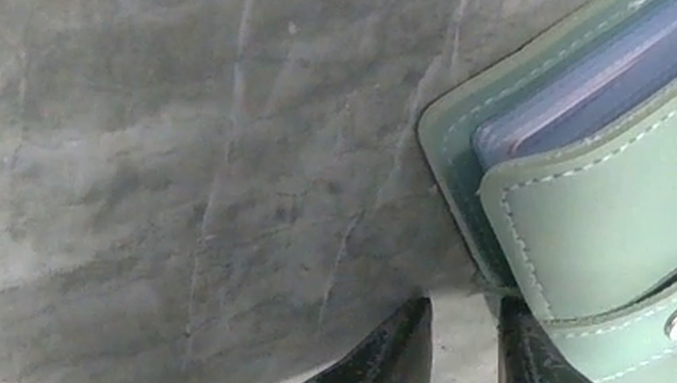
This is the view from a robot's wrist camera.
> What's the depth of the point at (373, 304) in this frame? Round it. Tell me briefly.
The scene depth at the point at (373, 304) is 14 cm.
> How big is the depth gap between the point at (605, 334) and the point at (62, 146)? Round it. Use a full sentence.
From the viewpoint, the point at (605, 334) is farther than the point at (62, 146) by approximately 3 cm.
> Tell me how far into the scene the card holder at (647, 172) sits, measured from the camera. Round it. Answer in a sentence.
The distance from the camera to the card holder at (647, 172) comes out to 12 cm.
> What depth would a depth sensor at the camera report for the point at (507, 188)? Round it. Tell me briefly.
The scene depth at the point at (507, 188) is 12 cm.
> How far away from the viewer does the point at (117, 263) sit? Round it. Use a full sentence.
Relative to the camera, the point at (117, 263) sits at a depth of 12 cm.
